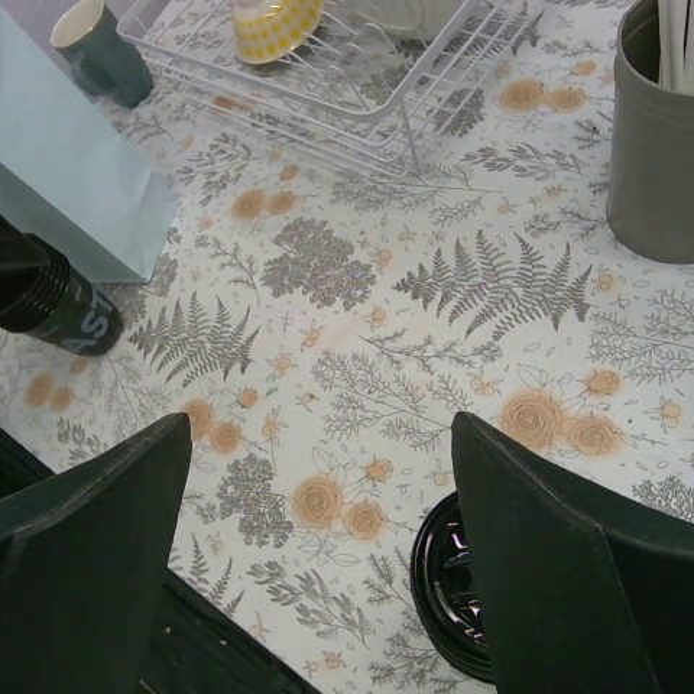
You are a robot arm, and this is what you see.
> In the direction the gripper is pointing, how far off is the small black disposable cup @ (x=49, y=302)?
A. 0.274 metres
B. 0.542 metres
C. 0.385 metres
A
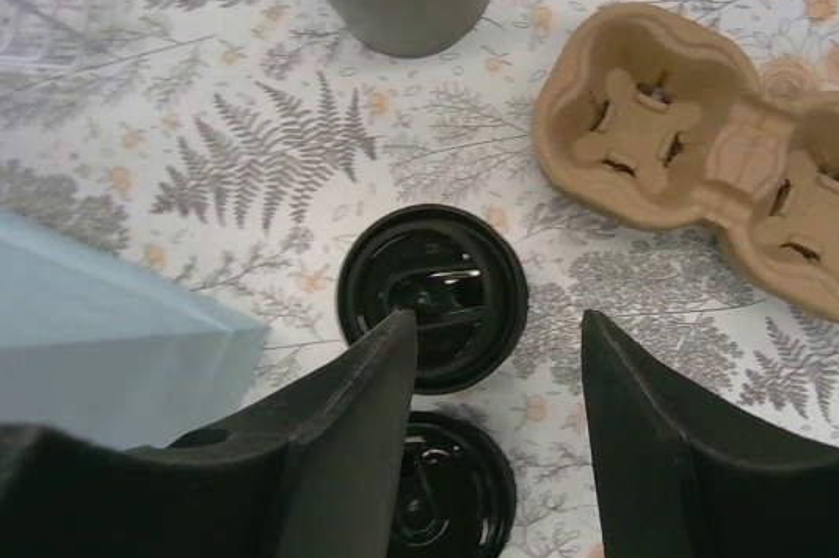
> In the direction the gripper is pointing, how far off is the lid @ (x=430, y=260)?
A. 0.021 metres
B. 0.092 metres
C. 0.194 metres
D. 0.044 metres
B
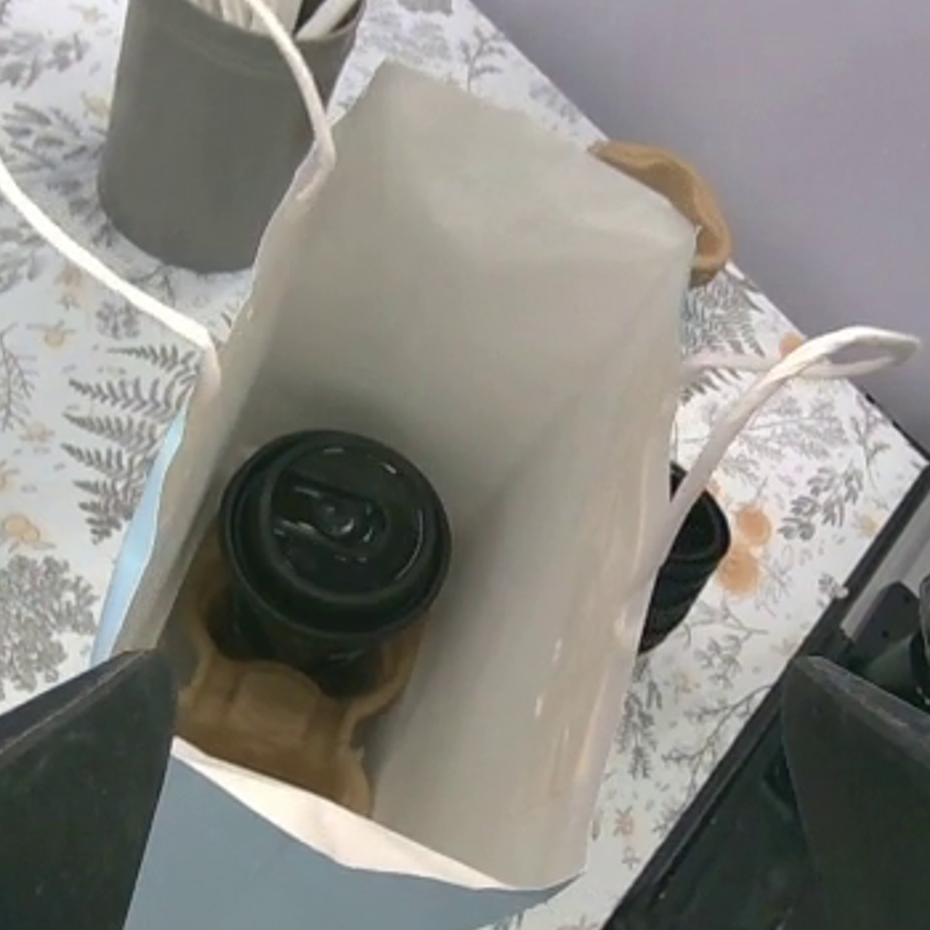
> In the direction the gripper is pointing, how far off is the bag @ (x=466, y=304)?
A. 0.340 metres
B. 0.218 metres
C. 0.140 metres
B
